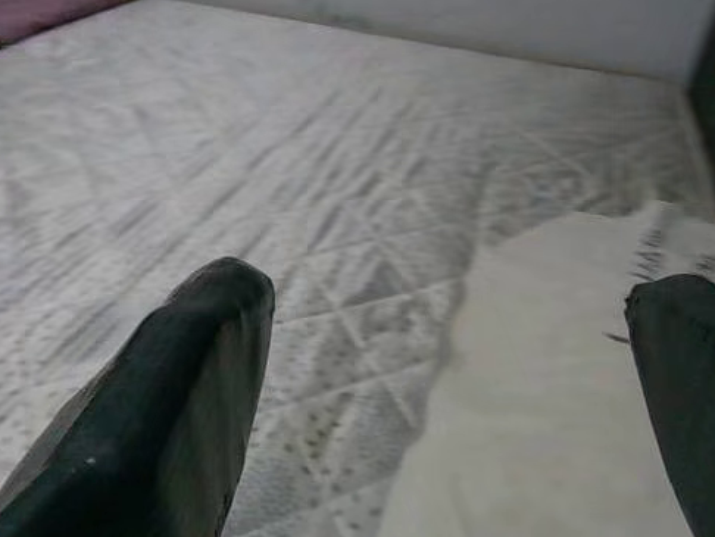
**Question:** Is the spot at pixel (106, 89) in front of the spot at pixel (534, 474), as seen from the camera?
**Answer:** No.

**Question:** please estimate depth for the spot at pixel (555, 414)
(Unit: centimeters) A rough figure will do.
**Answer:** 35 cm.

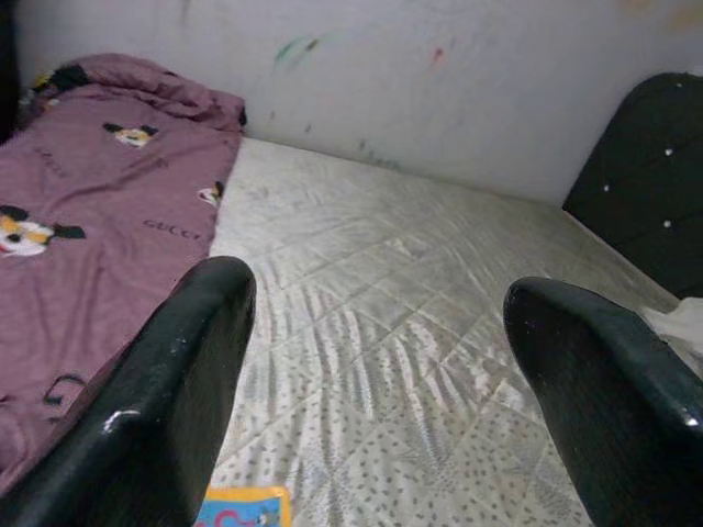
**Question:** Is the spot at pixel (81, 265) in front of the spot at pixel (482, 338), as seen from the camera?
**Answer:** Yes.

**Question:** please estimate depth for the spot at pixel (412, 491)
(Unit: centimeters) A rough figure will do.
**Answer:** 51 cm.

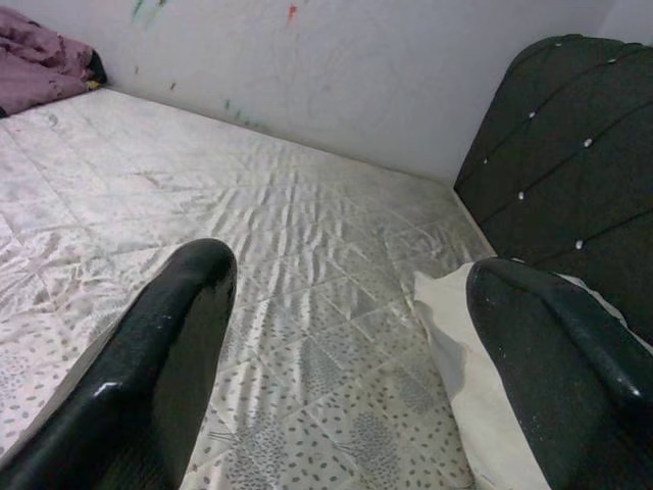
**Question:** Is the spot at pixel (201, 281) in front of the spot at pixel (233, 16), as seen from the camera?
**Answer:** Yes.

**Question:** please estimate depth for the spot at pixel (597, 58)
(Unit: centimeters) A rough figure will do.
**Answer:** 95 cm.

